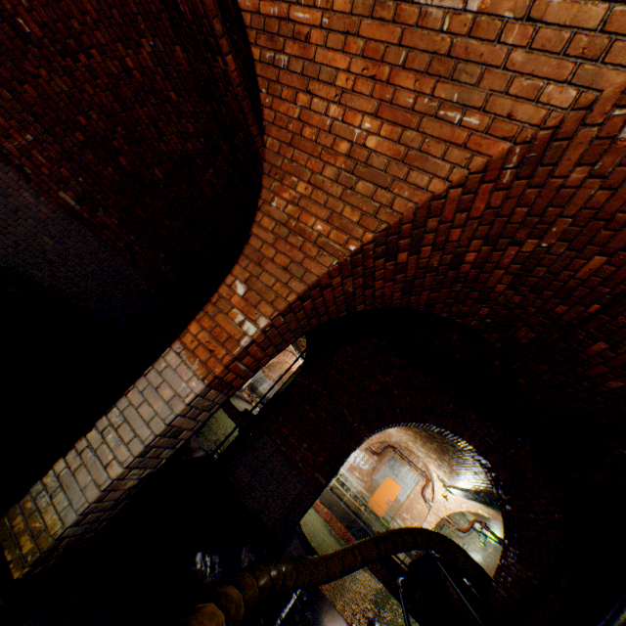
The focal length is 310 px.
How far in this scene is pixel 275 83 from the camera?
2.46 m

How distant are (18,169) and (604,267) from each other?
710 centimetres

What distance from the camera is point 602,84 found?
1402 millimetres

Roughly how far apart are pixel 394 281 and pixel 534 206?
1108mm

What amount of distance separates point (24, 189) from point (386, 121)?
5647mm

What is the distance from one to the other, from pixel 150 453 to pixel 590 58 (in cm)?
332

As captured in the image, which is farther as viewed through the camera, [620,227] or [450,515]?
[450,515]

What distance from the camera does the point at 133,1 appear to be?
11.8ft

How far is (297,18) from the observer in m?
2.19

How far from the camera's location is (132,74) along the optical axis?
4.34m

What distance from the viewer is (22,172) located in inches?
183

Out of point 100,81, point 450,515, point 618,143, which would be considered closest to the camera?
point 618,143

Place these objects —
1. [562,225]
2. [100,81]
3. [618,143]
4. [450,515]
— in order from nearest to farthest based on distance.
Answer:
[618,143]
[562,225]
[100,81]
[450,515]

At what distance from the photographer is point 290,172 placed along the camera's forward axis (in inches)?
97.8

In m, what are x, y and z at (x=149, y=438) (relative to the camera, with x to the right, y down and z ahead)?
(-1.13, 0.86, 2.15)

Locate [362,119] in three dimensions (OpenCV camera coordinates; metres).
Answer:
(0.33, -1.30, 2.11)

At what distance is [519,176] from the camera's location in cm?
184

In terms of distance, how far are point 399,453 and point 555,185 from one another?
20.2 m

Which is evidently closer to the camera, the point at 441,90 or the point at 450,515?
the point at 441,90

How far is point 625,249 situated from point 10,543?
447cm

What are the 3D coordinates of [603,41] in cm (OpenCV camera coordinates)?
(126, -117, 135)

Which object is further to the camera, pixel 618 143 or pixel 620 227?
pixel 620 227

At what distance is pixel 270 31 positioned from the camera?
236 cm
